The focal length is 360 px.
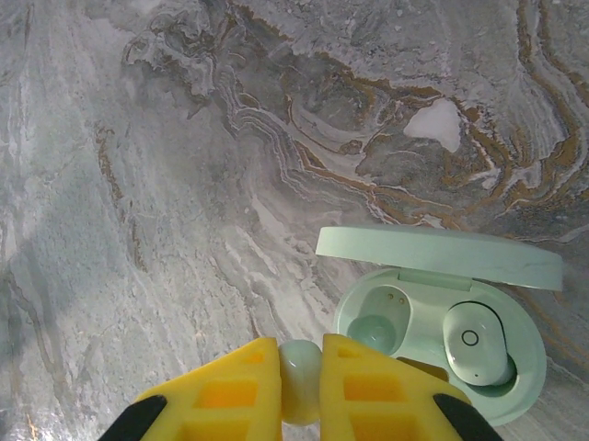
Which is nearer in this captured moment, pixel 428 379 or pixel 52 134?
pixel 428 379

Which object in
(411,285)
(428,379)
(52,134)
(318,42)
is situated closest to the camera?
(428,379)

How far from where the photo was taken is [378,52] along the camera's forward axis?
0.15m

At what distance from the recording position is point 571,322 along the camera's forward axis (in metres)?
0.10

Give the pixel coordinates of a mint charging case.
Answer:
[433, 344]

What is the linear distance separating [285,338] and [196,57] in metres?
0.17

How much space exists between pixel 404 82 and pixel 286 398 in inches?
4.81

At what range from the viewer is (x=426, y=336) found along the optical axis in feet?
0.34

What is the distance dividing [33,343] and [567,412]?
11.58 inches

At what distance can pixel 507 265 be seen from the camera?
7.1cm

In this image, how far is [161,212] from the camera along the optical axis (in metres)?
0.20

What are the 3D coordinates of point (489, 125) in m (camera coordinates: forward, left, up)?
(0.124, -0.067, 0.033)

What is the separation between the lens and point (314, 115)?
161mm

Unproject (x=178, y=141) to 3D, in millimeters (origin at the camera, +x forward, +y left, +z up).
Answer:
(205, 67, 46)

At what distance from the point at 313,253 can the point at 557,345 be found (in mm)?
86

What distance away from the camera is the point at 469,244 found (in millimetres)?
73

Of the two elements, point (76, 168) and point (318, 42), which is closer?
point (318, 42)

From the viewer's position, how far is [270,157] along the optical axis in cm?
16.9
